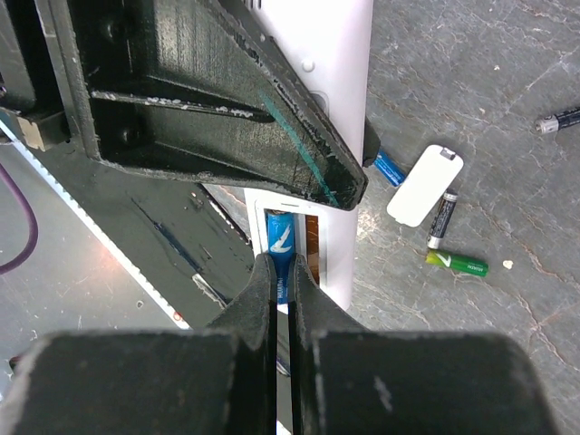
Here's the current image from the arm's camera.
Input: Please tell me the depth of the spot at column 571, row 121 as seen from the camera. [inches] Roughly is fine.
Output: 8 in
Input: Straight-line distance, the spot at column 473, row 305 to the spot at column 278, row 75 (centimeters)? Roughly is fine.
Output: 26 cm
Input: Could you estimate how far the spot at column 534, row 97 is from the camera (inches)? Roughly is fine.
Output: 9 in
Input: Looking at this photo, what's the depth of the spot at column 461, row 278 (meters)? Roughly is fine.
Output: 0.27 m
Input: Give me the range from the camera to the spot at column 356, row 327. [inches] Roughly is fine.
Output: 3 in
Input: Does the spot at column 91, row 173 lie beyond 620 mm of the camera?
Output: no
